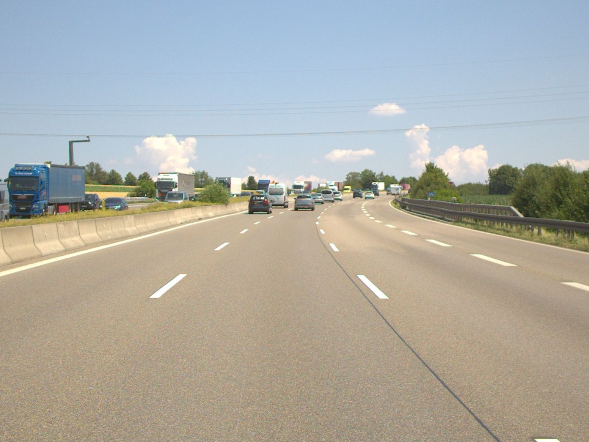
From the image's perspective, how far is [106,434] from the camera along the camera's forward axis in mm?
8483

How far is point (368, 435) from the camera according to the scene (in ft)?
28.3

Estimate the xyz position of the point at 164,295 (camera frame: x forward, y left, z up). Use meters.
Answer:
(20.39, 2.04, -1.16)

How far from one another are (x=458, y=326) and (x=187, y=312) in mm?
3755

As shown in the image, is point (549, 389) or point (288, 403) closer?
point (288, 403)

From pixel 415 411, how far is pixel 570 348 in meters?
4.71

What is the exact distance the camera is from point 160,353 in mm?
12960

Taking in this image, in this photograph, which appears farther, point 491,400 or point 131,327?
point 131,327

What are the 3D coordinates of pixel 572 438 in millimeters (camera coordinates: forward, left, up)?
(8533, -1824, -1418)

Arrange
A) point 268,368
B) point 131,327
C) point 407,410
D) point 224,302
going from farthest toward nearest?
point 224,302 > point 131,327 > point 268,368 > point 407,410

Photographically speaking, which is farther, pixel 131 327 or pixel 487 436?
pixel 131 327

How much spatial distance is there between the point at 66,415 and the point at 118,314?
8073 millimetres

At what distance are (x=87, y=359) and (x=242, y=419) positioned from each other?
368 centimetres

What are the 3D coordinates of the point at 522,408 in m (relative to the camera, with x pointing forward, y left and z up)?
(9.74, -1.71, -1.39)

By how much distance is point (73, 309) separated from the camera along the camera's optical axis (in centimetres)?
1794

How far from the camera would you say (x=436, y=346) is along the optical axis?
13.9 m

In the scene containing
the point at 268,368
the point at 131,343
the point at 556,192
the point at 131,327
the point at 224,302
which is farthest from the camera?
the point at 556,192

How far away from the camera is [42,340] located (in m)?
14.0

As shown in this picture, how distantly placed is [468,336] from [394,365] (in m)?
3.00

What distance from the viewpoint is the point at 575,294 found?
70.5 ft

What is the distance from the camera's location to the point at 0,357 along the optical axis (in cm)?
1248

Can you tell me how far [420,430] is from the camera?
8724 millimetres

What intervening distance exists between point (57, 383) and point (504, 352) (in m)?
4.80
